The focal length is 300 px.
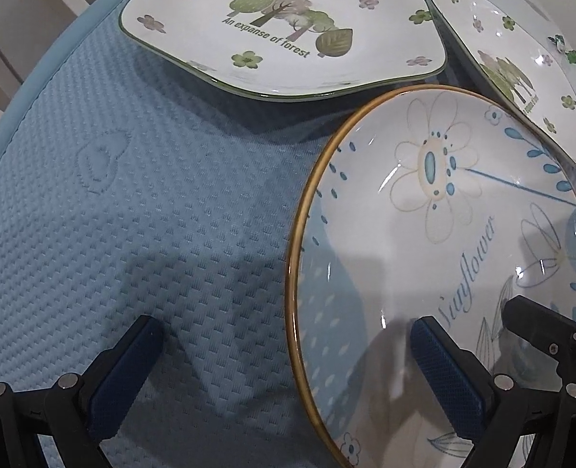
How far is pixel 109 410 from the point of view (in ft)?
0.198

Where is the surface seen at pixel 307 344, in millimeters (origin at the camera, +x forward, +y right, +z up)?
(83, 6, -33)

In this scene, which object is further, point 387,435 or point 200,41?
point 200,41

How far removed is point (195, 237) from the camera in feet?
0.379

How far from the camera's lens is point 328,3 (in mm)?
159

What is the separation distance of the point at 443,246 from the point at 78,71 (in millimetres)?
232

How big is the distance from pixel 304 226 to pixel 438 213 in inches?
2.88

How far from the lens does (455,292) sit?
0.379 ft

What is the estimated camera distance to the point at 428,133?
4.97 inches

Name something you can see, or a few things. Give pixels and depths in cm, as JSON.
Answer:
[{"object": "round sunflower plate", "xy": [431, 225], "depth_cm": 12.2}, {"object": "blue quilted mat", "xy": [119, 211], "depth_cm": 11.4}]

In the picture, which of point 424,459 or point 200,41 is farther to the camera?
point 200,41

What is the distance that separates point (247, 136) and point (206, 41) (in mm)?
69

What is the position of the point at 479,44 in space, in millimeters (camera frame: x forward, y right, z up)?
(173, 164, 161)

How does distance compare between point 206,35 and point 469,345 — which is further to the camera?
point 206,35

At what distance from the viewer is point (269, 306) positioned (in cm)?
11.2

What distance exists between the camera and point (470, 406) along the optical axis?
5.9cm

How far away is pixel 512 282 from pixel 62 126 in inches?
10.13

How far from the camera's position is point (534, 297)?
0.120 metres
